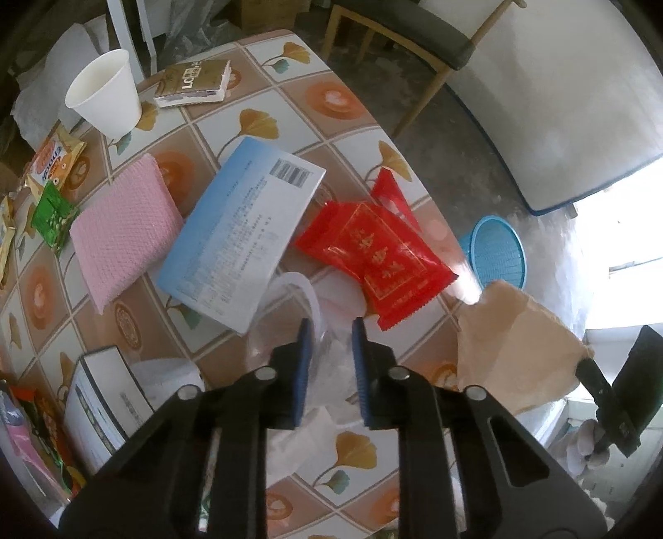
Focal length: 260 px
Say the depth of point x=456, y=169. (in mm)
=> 889 millimetres
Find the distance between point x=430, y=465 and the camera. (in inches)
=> 1.7 inches
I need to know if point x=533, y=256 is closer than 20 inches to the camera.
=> no
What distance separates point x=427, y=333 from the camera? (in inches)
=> 8.2 inches
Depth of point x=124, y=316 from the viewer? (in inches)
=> 6.1 inches
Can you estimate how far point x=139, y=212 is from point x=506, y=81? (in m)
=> 1.320 metres
